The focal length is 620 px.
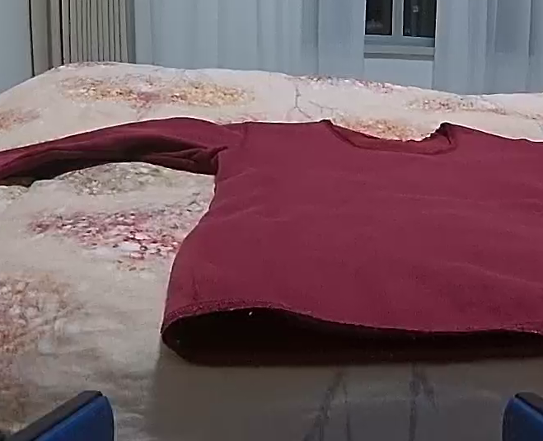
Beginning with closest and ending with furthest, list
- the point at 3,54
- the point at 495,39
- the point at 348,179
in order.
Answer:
the point at 348,179, the point at 3,54, the point at 495,39

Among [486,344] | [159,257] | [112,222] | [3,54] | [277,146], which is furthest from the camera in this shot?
[3,54]

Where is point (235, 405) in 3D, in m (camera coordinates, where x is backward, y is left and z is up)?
(-0.287, 0.018, -0.090)

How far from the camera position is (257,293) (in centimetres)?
30.5

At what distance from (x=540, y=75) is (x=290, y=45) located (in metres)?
1.328

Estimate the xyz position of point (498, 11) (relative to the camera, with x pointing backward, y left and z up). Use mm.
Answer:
(-2885, -1161, 1093)

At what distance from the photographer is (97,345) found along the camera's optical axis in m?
0.307

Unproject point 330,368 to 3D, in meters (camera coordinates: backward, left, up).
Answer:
(-0.290, -0.028, -0.072)

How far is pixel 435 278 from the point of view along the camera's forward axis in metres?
0.326

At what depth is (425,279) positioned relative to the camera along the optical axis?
1.072ft

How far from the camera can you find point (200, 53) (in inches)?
117.56

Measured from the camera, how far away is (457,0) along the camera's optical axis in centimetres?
286.5

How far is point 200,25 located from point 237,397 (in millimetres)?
2881

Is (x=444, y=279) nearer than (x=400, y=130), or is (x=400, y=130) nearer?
(x=444, y=279)

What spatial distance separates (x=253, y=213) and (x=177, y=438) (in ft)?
0.644

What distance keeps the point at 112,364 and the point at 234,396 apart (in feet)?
0.216

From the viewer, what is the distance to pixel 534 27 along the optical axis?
288.8 cm

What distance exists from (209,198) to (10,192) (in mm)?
186

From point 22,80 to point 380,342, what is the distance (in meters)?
2.927

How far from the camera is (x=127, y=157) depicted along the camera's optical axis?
618 millimetres

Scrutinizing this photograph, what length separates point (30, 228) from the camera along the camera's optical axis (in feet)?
1.411

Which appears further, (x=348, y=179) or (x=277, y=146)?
(x=277, y=146)

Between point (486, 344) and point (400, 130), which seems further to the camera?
point (400, 130)
